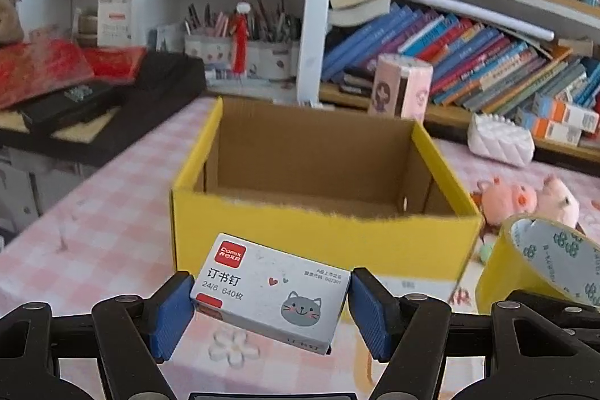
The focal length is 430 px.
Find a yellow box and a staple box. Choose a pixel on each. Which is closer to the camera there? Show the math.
Yellow box: at (325, 233), depth: about 30.5 cm
Staple box: at (273, 299), depth: about 13.3 cm
Compare the depths: 13.3 < 30.5
Closer to the camera: staple box
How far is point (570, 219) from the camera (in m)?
0.442
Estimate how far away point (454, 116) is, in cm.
77.0
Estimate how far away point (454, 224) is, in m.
0.299
